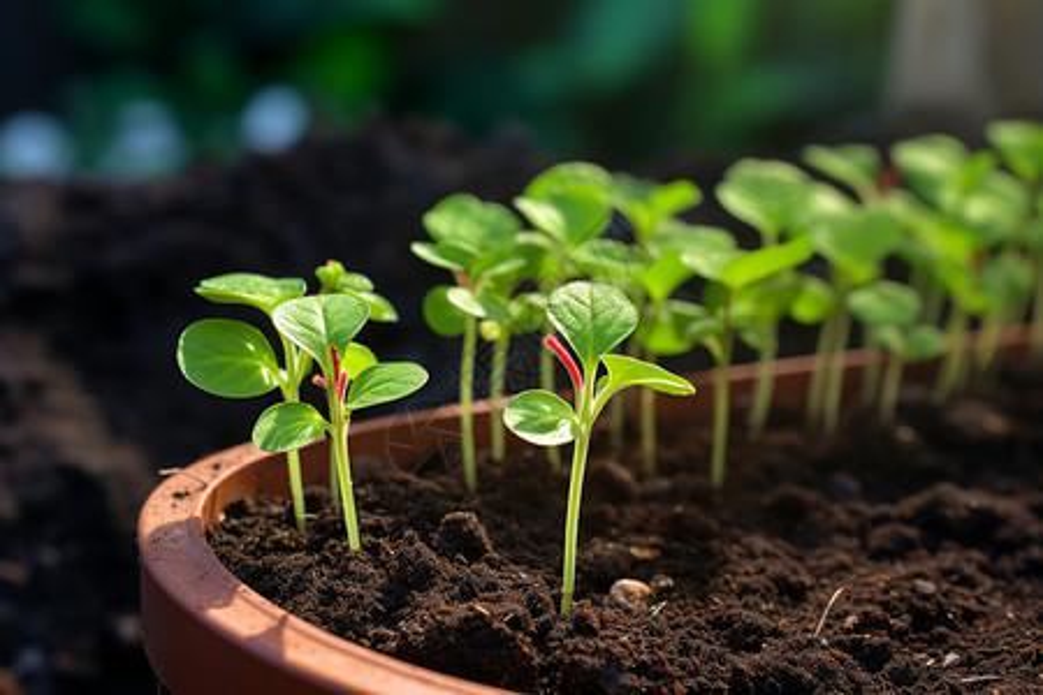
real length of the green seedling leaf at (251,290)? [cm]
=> approximately 2.2 cm
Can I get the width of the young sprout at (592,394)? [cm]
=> approximately 3.5 cm
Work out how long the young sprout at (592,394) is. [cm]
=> approximately 6.4 cm
